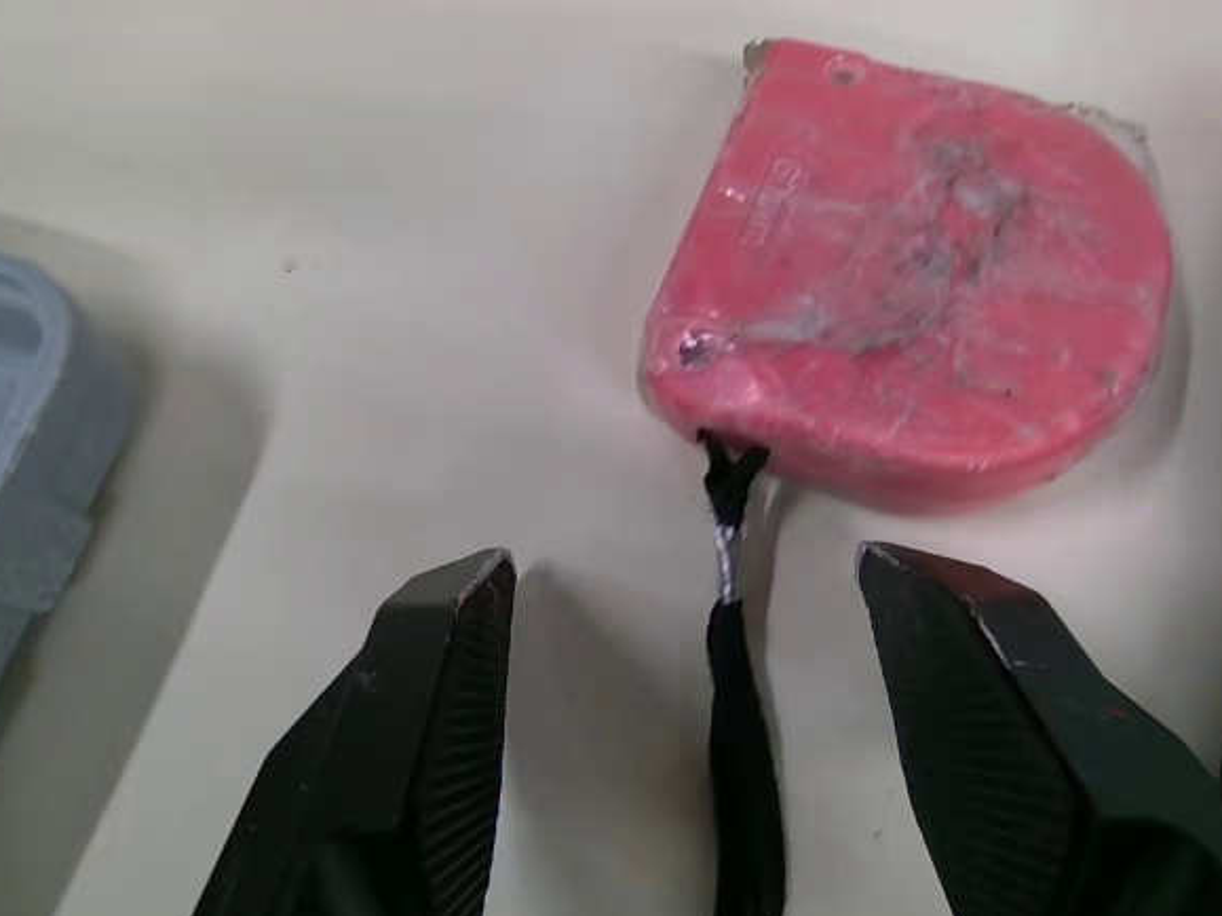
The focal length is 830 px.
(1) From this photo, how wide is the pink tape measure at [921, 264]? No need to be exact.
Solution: 6 cm.
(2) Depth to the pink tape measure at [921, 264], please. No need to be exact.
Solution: 10 cm.
